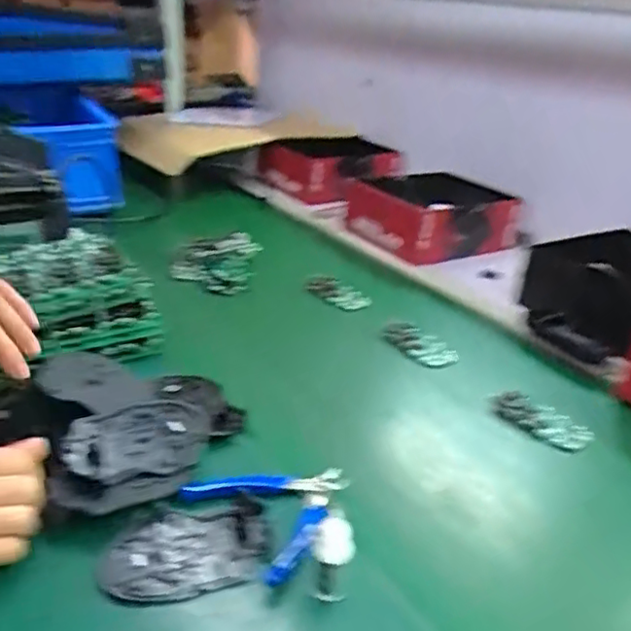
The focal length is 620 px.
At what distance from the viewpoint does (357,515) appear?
47.2cm

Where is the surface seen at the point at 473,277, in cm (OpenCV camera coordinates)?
(23.8, -5.7, 92.9)

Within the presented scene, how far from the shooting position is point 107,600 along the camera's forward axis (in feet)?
1.31

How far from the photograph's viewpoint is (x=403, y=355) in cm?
72.7

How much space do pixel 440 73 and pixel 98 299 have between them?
106.1cm

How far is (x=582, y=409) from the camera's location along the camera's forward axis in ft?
2.13

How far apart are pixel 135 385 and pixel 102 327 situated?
111mm

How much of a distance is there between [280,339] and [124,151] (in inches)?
21.79

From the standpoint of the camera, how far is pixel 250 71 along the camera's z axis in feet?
6.22

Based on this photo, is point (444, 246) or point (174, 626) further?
point (444, 246)

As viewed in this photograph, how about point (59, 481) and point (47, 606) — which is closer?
point (47, 606)

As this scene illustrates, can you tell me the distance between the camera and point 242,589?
413 millimetres

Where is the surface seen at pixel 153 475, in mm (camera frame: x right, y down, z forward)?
(-128, 126, 483)

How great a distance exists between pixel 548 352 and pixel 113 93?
3.472ft

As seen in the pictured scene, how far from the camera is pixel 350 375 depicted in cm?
70.3

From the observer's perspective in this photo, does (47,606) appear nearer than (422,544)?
Yes

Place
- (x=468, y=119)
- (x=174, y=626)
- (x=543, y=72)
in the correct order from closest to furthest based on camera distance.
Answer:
1. (x=174, y=626)
2. (x=543, y=72)
3. (x=468, y=119)

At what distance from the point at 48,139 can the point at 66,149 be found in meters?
0.03

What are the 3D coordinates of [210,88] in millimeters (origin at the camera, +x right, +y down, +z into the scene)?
(-328, -707, 1935)

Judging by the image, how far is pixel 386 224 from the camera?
1.00 metres

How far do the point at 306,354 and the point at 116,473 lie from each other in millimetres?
310

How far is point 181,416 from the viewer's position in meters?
0.54

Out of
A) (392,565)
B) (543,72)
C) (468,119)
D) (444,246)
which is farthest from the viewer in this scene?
(468,119)
